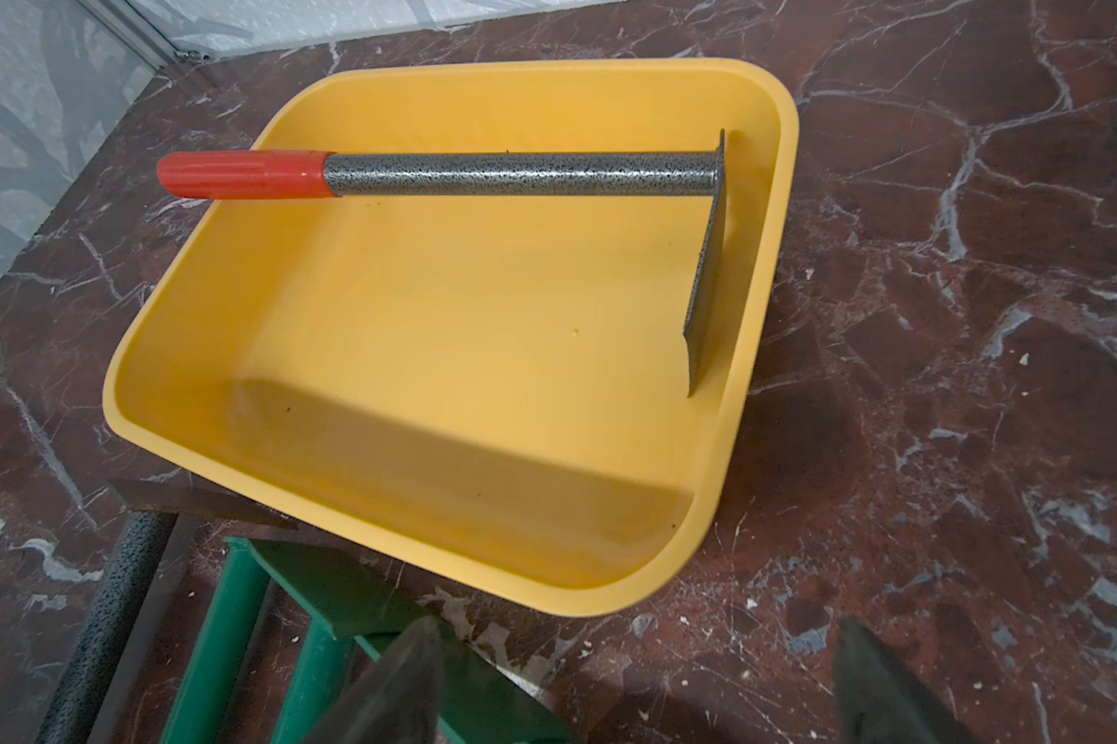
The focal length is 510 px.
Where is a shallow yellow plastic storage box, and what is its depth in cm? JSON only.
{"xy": [413, 366], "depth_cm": 32.2}
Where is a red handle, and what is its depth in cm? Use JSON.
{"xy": [200, 175], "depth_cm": 30.5}
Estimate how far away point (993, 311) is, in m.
0.246
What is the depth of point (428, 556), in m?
0.194
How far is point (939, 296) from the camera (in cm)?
25.6
